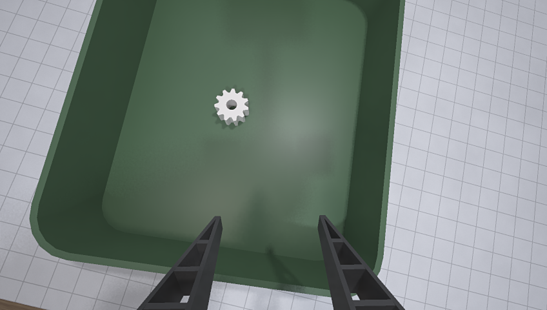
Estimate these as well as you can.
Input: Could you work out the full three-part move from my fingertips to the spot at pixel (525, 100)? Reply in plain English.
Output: 31.9 centimetres to the right, 1.7 centimetres up and 17.3 centimetres forward, gripper frame.
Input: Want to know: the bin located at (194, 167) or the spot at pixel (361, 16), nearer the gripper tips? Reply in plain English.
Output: Go with the bin located at (194, 167).
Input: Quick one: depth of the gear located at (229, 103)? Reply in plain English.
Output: Depth: 22.4 centimetres.
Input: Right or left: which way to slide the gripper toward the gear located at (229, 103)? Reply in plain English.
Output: From what I can see, left.
